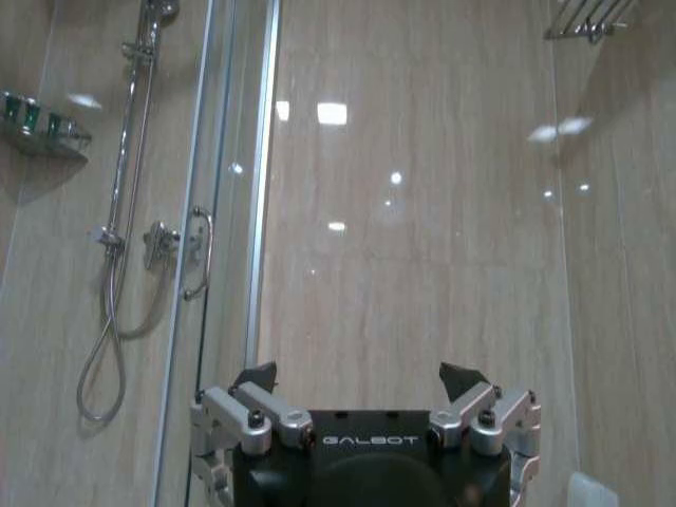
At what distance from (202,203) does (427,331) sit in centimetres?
79.0

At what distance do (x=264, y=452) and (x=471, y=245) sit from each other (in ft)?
4.02

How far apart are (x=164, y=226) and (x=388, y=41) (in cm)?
98.6

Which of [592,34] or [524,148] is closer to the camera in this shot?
[592,34]

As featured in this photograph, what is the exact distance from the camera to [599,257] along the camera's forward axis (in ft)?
3.54

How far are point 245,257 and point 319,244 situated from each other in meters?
0.26

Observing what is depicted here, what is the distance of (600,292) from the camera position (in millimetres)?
1068

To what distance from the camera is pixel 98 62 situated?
1319 millimetres

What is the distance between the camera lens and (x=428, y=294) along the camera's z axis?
1218 mm

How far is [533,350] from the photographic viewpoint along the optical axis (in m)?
1.19

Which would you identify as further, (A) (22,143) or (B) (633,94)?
(A) (22,143)

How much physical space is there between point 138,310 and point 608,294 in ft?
4.96

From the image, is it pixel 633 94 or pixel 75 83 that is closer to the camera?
pixel 633 94

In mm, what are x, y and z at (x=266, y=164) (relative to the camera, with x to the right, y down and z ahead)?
(-268, -251, 1238)

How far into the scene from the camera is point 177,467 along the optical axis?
735mm

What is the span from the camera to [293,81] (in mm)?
1330

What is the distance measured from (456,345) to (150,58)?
54.18 inches

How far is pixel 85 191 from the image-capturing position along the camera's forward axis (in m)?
1.23

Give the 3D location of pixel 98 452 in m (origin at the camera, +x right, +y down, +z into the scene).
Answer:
(-0.781, 0.472, 1.098)

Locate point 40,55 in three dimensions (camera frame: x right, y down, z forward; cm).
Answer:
(-113.9, -57.2, 130.2)

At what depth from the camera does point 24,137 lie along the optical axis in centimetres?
116.3
